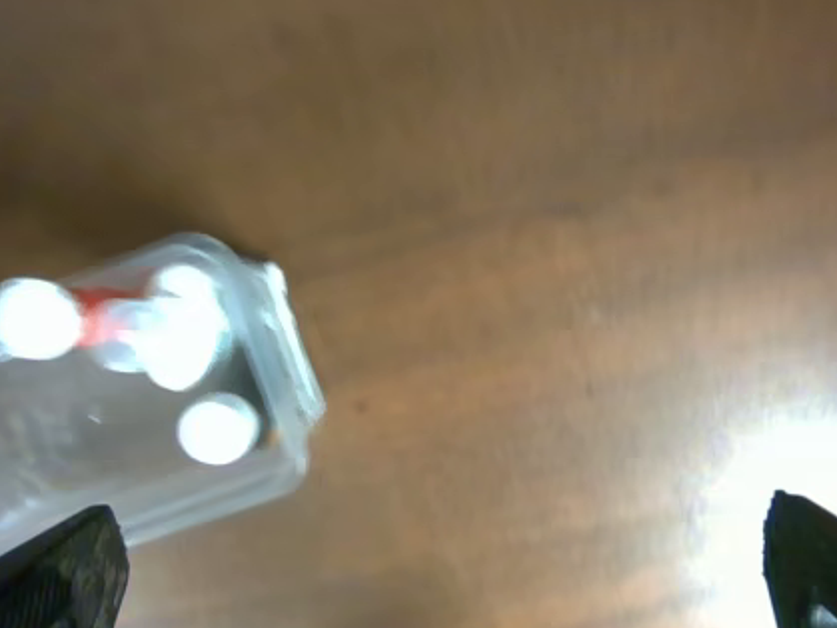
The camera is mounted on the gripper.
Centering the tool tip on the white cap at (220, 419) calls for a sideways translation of 3.6in left.
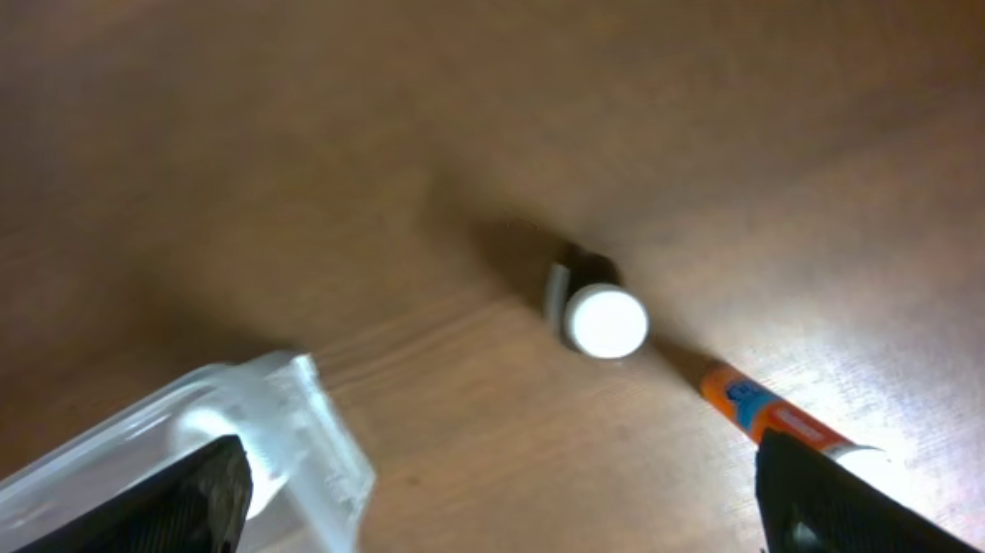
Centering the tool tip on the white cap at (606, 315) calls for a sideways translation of 2.1in right.
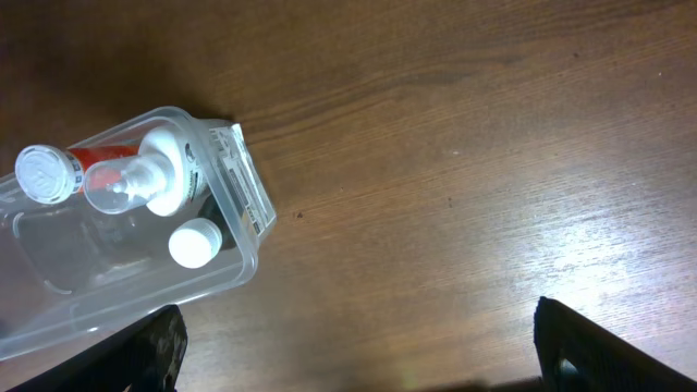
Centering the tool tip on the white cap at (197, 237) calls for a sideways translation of 3.8in left.
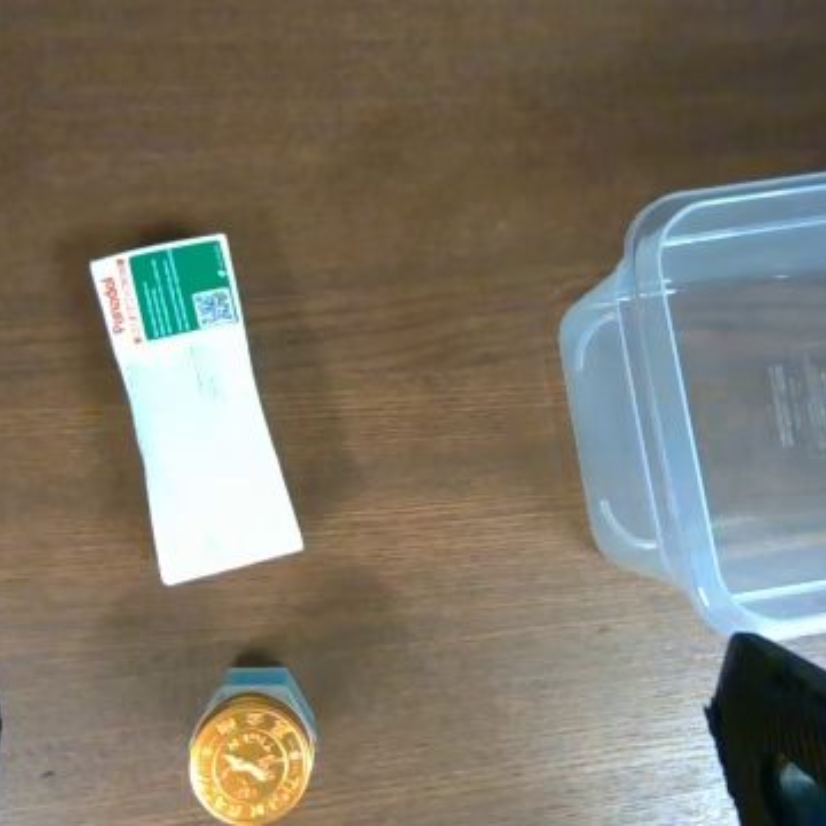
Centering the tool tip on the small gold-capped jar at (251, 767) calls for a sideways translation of 1.4in left.
